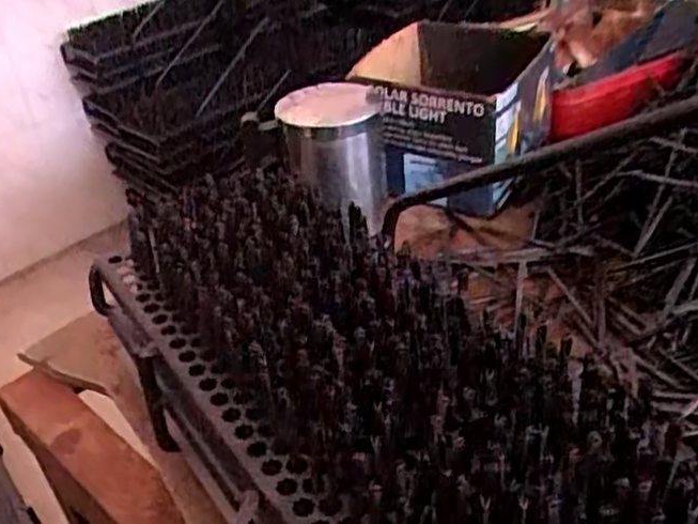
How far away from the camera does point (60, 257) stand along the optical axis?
159.5 cm

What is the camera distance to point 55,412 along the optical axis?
47.3 cm

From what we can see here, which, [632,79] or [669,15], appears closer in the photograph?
[632,79]

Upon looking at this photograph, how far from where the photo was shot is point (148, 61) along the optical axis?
4.729 feet

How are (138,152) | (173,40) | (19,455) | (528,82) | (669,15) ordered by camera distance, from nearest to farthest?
1. (528,82)
2. (669,15)
3. (19,455)
4. (173,40)
5. (138,152)

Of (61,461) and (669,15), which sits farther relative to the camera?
(669,15)

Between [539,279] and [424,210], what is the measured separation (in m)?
0.128

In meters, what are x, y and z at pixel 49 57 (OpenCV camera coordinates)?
(-0.587, -0.401, 1.409)

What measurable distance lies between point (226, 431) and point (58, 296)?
1.362 m

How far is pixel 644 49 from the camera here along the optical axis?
806 millimetres

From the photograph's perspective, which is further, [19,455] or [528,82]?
[19,455]

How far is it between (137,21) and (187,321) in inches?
48.28

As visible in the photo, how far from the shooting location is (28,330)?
146.9 cm

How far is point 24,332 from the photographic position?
1463 mm

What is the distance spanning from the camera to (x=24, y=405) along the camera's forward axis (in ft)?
1.562

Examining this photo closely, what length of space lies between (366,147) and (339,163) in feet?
0.078

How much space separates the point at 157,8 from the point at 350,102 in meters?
0.944

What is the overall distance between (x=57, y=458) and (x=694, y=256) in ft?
1.336

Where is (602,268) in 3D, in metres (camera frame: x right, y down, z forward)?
(0.178, 0.005, 0.525)

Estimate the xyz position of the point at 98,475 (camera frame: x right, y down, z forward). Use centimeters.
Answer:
(-15.0, 12.8, 43.2)

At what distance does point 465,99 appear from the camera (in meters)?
0.555

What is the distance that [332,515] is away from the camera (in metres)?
0.270

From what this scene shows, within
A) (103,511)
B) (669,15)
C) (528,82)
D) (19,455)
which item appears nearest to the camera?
(103,511)
